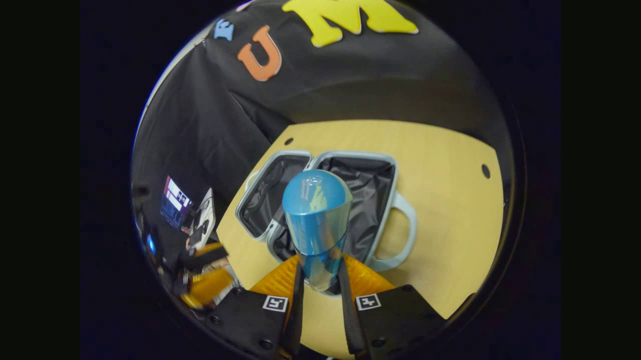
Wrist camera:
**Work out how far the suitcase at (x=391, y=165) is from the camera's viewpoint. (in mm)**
around 344 mm

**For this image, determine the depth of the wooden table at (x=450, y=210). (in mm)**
around 276 mm

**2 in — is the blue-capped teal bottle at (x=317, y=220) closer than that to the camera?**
no

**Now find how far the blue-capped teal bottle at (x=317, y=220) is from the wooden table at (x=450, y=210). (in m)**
around 0.357 m

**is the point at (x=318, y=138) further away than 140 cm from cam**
no

